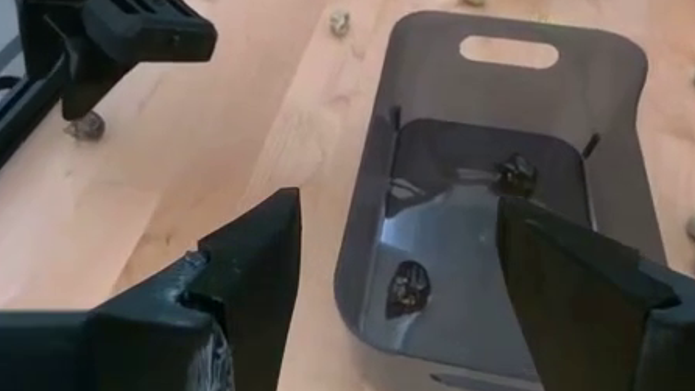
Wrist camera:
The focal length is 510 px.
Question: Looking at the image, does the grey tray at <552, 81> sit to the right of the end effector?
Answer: yes

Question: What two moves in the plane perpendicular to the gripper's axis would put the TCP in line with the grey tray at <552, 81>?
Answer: 0.113m right, 0.021m down

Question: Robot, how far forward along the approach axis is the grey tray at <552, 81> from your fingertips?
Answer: 0.206m

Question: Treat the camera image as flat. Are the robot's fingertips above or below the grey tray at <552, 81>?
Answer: below

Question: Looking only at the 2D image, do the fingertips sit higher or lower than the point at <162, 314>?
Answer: higher

